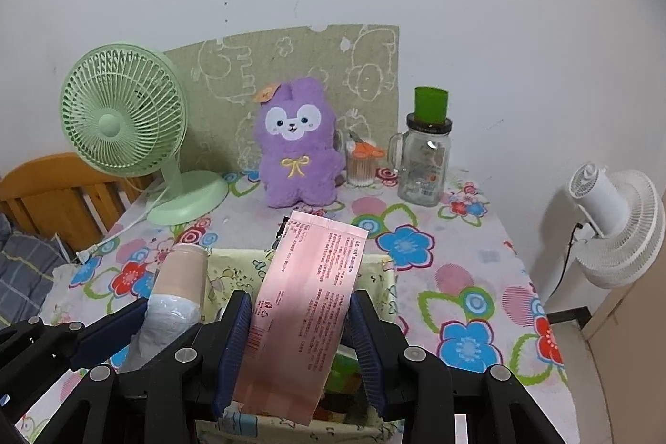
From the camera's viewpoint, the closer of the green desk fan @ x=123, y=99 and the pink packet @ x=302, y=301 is the pink packet.
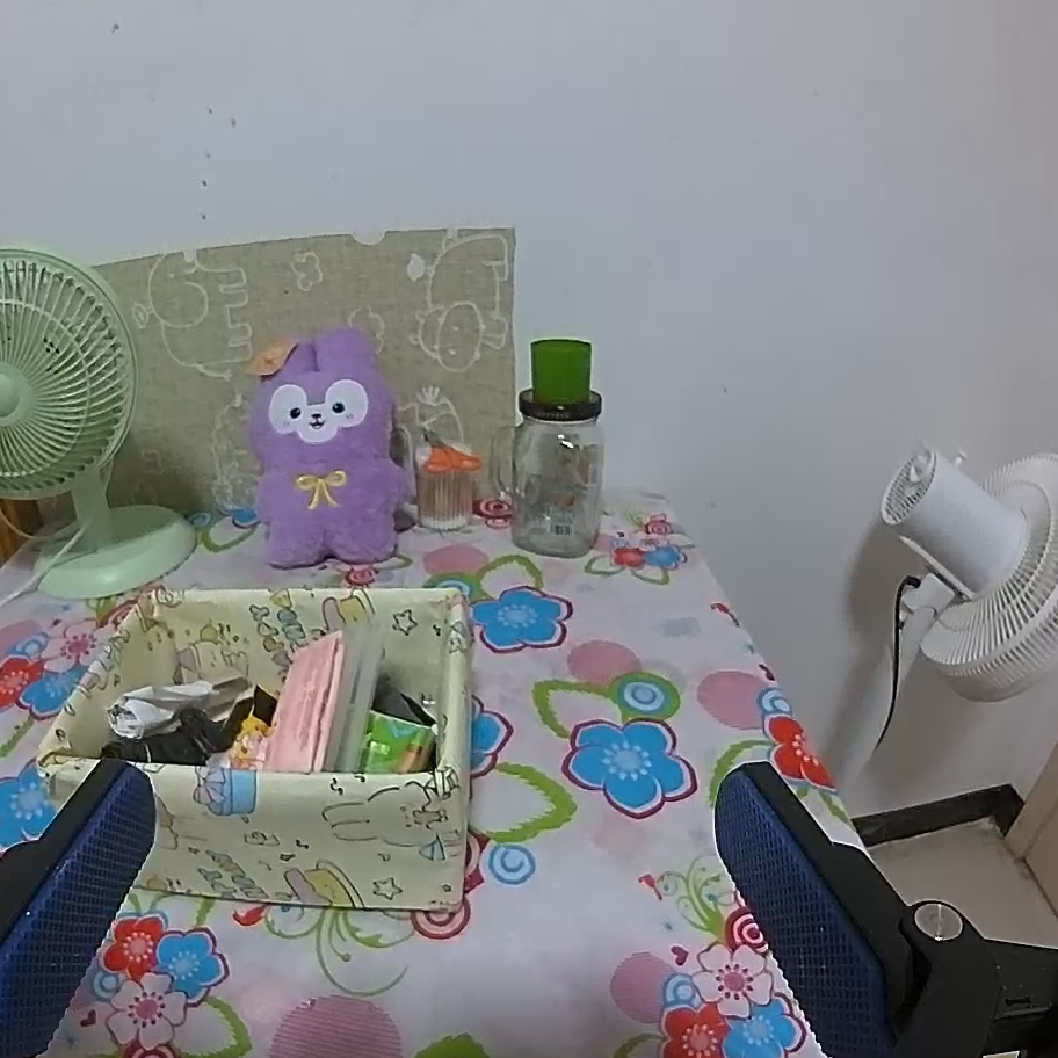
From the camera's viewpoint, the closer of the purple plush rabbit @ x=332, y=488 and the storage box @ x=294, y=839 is the storage box.
